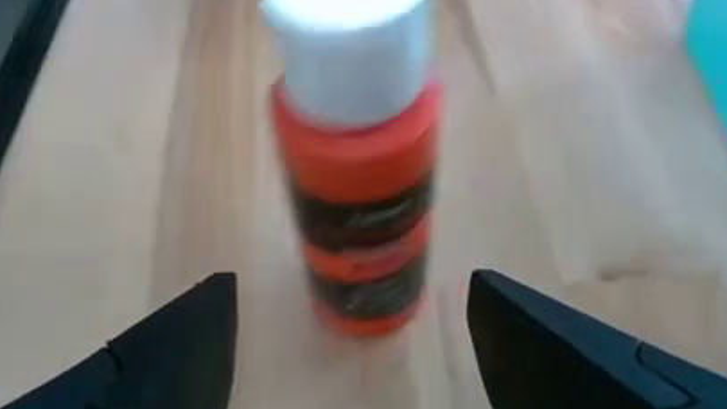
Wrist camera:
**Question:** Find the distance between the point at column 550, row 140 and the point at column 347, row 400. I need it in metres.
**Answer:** 0.113

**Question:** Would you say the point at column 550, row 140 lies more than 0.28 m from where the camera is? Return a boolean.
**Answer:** false

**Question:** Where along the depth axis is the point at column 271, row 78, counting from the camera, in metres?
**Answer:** 0.232

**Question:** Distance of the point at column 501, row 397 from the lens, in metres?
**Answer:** 0.097

